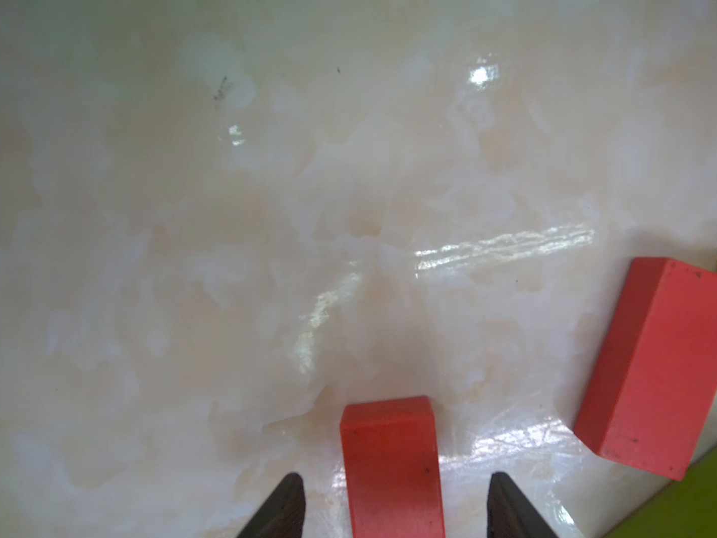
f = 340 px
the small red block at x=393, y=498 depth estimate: 11 cm
